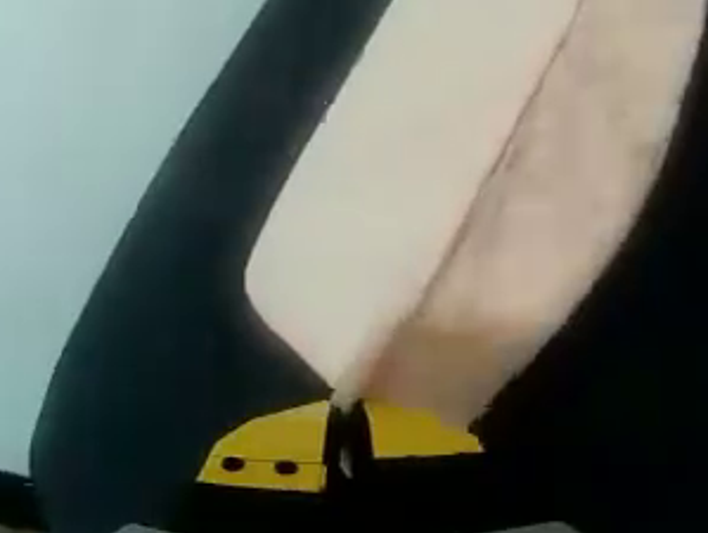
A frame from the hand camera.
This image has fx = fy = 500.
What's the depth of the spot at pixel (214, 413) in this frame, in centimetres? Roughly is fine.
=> 33 centimetres.
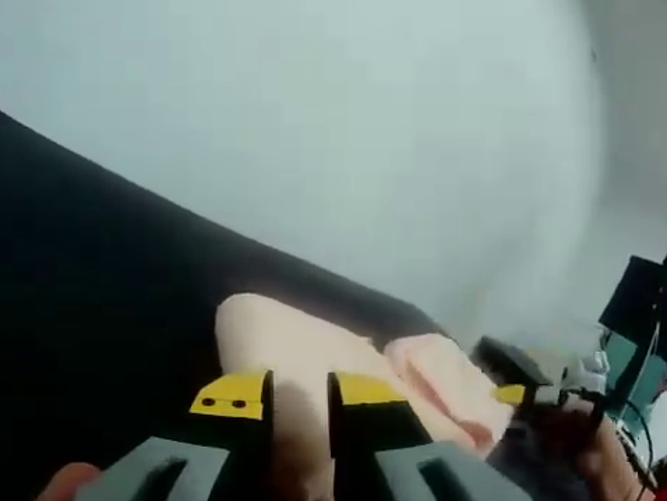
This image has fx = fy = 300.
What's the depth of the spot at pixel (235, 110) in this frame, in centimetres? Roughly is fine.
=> 35 centimetres.
